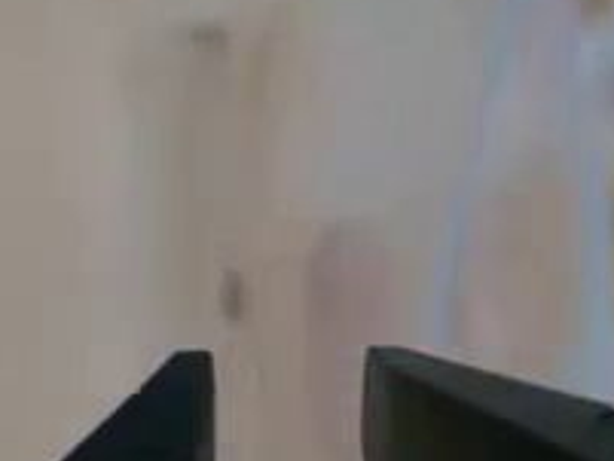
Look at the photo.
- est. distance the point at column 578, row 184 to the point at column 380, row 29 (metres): 0.085
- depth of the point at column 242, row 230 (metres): 0.324
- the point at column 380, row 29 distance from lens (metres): 0.351
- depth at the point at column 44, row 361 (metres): 0.305
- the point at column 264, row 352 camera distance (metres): 0.312
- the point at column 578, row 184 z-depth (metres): 0.338
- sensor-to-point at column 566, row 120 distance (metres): 0.345
